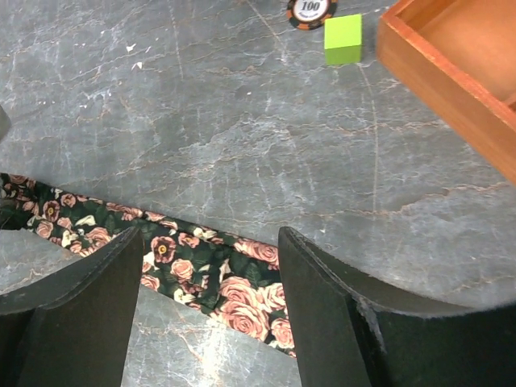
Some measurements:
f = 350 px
In the wrist camera's frame, what's the left/right, up/down and forward/back translation from the wooden compartment tray at [468, 50] to the green block at [342, 27]? Give it in mm. A rough figure will do. Use signs: + is right and up and forward.

(-81, 21, 13)

Can you tell me which way the gripper should slide sideways to line up with the chip?

right

